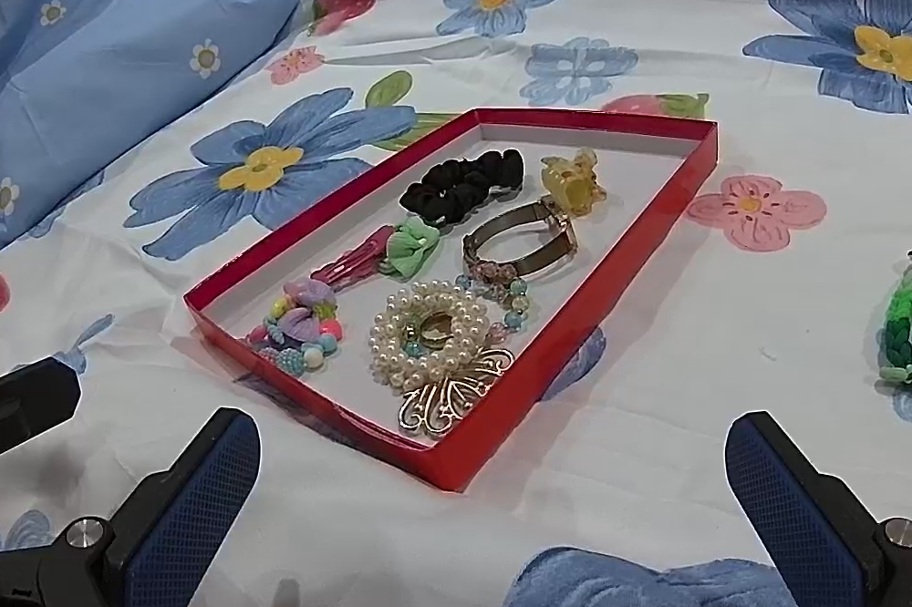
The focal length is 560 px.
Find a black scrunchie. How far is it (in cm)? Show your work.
Location: (454, 187)
Endpoints: (413, 213), (520, 154)
Span in the image = √((520 − 413)² + (213 − 154)²) = 122 px
True span ≈ 8.2 cm
Depth = focal length × true span / span in the image = 560 × 8.2 / 122 = 37.6 cm
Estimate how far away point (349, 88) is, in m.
0.579
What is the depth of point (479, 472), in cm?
19.0
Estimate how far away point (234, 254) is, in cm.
35.7
